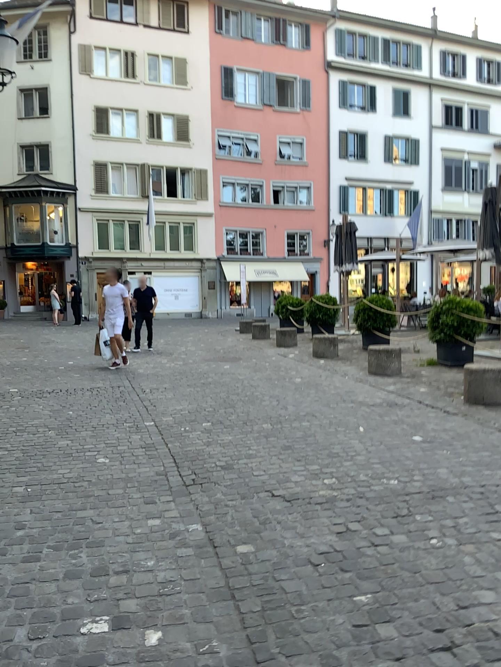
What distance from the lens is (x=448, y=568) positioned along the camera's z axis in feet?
8.48

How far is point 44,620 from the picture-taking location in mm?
2244

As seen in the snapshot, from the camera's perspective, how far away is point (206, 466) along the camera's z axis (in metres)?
4.17

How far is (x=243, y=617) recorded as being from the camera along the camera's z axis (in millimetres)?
2283

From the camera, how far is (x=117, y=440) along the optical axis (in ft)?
16.0

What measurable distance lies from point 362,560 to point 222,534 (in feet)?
2.55

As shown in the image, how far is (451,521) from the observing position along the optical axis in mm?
3105

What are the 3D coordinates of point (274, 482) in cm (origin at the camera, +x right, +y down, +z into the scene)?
(17, 107, 381)

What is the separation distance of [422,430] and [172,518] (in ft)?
8.68

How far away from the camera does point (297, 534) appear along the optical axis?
3002mm

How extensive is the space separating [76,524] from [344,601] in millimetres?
1601

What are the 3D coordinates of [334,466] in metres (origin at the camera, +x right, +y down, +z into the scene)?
(0.62, 1.03, 4.08)

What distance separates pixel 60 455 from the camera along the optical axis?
442 centimetres

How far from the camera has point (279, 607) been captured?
2342 millimetres

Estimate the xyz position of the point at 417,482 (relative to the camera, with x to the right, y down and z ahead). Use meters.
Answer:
(1.13, 1.05, 3.73)
